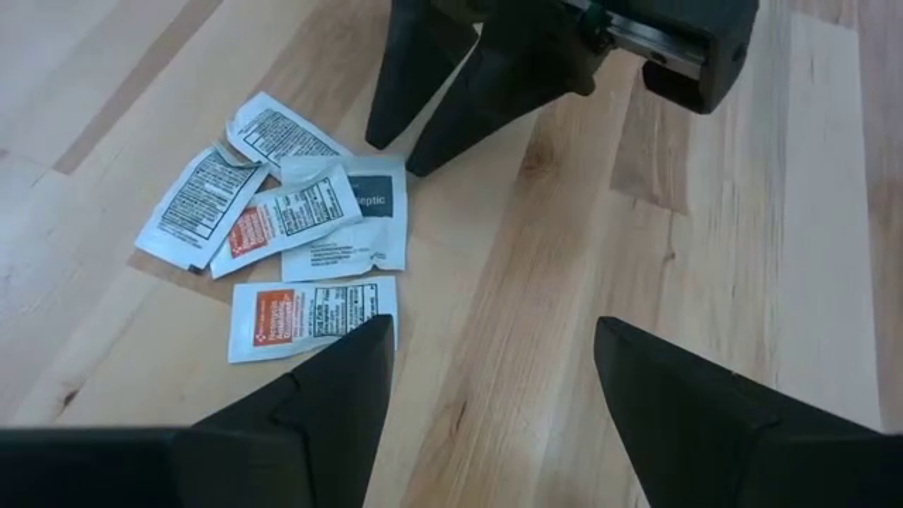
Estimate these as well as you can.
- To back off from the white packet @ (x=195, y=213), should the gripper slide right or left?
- Right
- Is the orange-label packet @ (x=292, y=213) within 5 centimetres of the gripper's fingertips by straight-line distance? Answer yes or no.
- No
